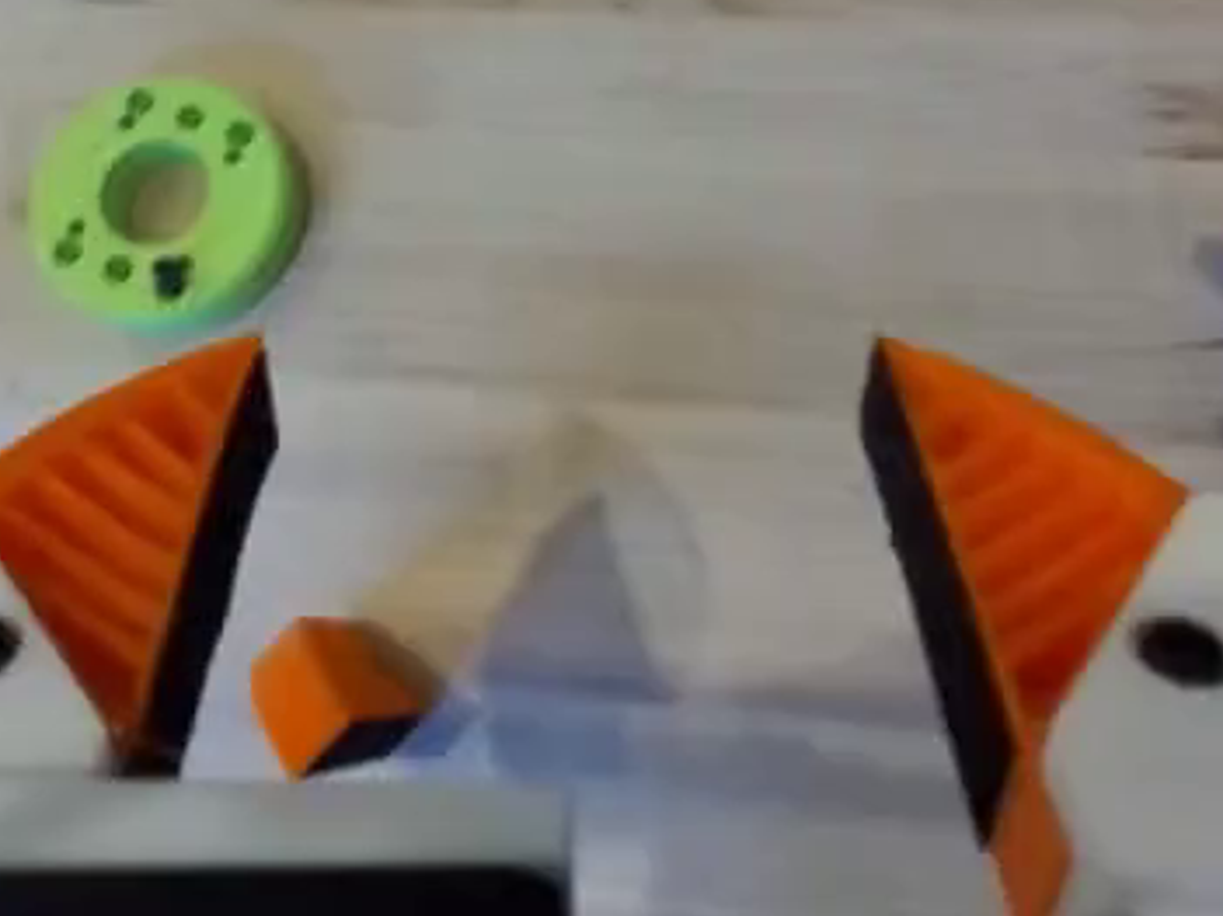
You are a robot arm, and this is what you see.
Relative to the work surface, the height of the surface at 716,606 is 0.0 inches.
